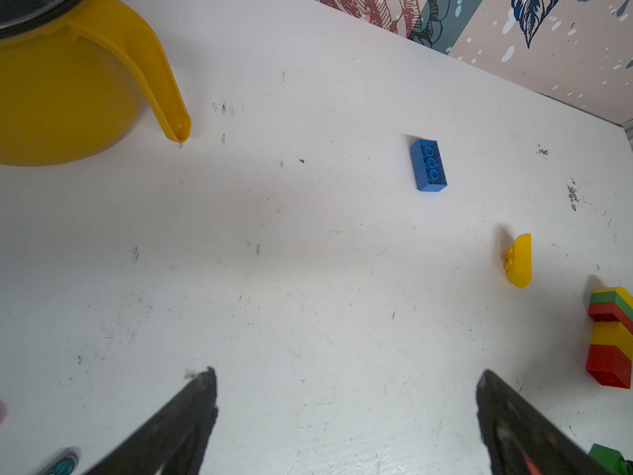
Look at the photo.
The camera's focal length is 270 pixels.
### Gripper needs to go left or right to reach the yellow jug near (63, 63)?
Left.

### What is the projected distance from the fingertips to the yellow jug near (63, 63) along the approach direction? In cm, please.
12.1 cm.

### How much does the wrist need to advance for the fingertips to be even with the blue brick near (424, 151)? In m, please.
0.297 m.

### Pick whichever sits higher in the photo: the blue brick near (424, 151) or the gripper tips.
The blue brick near (424, 151).

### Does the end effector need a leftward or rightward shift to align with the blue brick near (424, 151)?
Right.

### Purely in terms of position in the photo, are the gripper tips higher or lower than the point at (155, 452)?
Higher.

